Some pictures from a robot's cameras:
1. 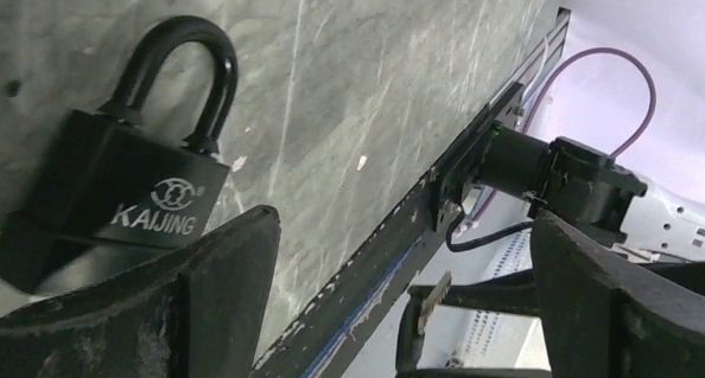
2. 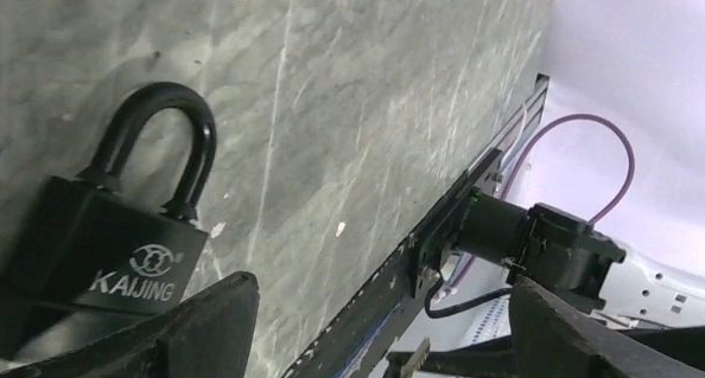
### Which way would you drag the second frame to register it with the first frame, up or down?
up

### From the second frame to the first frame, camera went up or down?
down

